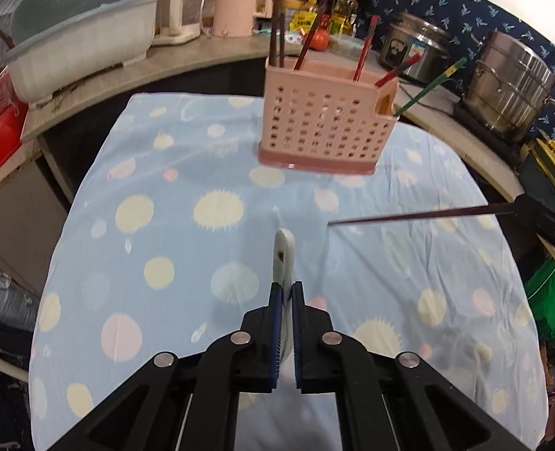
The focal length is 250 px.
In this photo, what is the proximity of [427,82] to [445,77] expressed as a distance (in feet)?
2.27

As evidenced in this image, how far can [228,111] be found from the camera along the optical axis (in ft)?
1.35

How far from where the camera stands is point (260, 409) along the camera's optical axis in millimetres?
170

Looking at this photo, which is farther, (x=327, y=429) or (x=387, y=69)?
(x=387, y=69)

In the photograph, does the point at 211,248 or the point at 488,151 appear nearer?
the point at 211,248

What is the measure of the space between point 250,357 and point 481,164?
2.162ft

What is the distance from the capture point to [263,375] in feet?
0.22

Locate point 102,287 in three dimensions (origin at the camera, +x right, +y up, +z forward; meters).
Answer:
(-0.186, -0.065, 0.213)

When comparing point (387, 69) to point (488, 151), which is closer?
point (488, 151)

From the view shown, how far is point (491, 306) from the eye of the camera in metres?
0.25

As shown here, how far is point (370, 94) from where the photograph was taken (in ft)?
0.85

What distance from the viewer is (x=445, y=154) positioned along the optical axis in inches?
17.09

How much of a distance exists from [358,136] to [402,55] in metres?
0.67

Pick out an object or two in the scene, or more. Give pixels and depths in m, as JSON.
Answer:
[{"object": "white ceramic spoon", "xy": [284, 259], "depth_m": 0.114}]

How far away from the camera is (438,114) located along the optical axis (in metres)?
0.58

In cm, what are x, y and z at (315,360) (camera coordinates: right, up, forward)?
(1.2, -4.3, 7.1)

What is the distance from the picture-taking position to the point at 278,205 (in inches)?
12.25

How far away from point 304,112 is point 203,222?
0.18 metres
